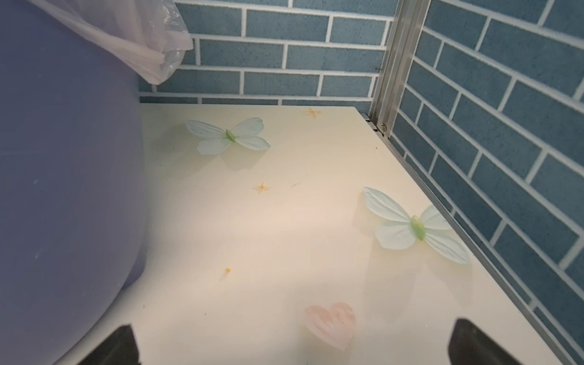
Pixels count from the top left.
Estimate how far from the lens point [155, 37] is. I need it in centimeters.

~15 cm

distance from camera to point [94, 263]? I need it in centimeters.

~17 cm

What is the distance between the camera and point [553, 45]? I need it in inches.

~11 in

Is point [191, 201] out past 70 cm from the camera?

no

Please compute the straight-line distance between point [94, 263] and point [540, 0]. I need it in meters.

~0.41 m

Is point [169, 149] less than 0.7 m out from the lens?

yes

